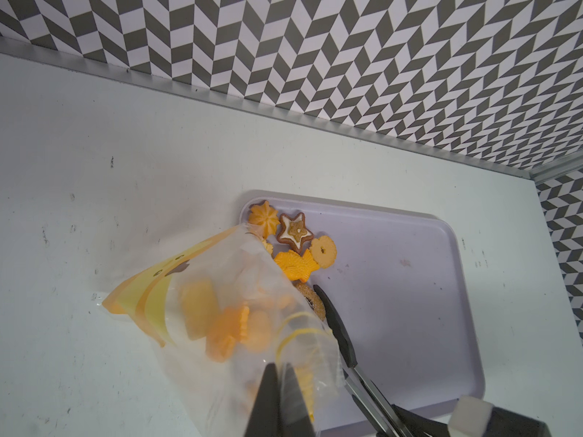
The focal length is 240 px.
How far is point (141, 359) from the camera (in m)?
0.24
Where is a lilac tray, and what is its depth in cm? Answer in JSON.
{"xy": [394, 286], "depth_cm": 37.7}
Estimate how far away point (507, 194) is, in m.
0.57
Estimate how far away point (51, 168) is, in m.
0.26
